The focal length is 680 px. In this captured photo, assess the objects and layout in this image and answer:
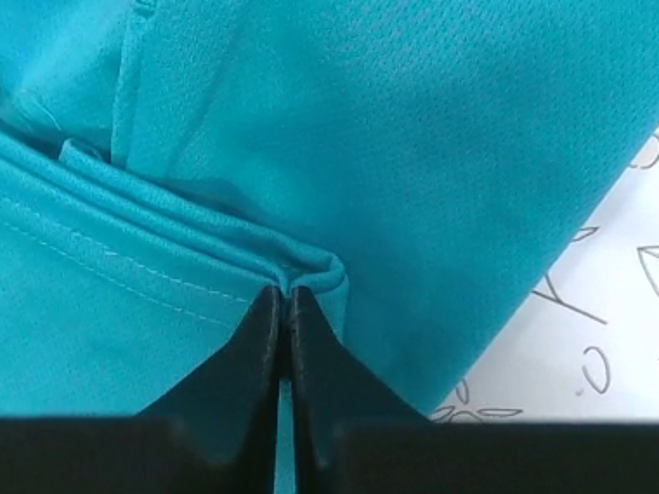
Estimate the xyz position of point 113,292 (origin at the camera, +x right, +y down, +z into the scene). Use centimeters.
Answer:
(-5.3, 1.1, 16.4)

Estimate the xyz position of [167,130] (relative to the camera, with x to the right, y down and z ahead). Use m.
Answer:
(-0.037, -0.026, 0.151)

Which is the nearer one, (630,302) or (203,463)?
(203,463)

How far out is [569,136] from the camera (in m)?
0.135

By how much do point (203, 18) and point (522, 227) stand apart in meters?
0.079

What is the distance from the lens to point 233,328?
6.22 inches

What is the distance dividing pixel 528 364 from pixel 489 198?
4.2 cm

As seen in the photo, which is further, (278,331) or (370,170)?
(370,170)

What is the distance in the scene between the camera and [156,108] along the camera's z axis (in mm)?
148

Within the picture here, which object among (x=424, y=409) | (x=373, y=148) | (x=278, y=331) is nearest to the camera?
(x=278, y=331)

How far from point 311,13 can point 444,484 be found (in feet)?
0.377

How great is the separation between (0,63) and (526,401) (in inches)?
6.04

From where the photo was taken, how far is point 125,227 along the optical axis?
0.157 m

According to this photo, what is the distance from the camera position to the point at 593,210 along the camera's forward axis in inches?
5.84

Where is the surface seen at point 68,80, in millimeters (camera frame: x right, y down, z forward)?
(-61, -39, 155)

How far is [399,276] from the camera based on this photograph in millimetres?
155

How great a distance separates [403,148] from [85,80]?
75mm

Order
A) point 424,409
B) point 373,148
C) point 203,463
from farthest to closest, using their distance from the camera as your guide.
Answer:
point 424,409 → point 373,148 → point 203,463

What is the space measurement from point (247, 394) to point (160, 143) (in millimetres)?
82

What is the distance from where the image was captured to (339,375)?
0.097 meters

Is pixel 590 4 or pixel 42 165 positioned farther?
pixel 42 165

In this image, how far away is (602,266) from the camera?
0.494 feet

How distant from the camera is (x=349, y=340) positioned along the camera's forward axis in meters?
0.165
